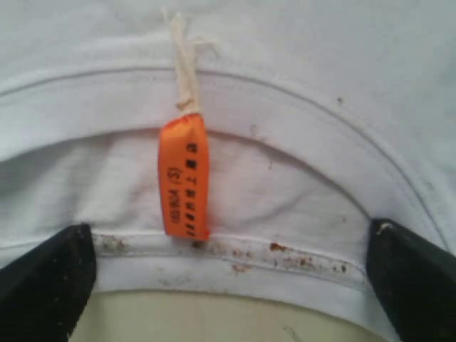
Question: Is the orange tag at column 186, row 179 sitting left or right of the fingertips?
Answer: Left.

